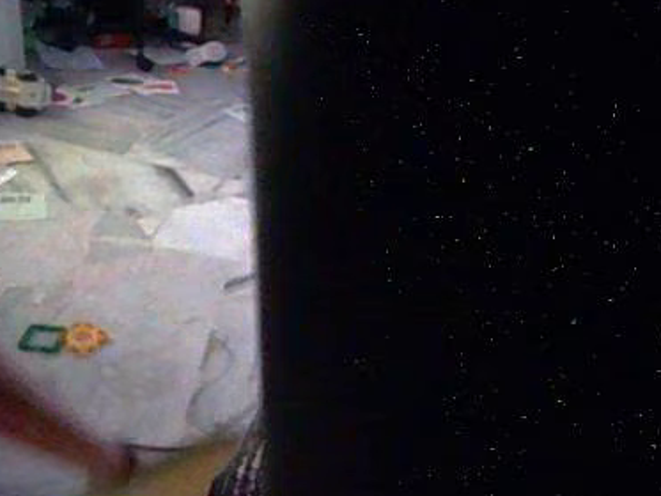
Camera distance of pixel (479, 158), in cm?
The camera is 4.6 cm from pixel (479, 158).
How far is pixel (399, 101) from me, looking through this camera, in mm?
45 mm, roughly.
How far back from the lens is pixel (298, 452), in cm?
Roughly 5.3 cm.
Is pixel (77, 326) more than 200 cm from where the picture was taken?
no
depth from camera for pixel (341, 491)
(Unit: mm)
Around 53 mm.
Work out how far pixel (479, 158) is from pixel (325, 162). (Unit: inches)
Straight line: 0.4 in.
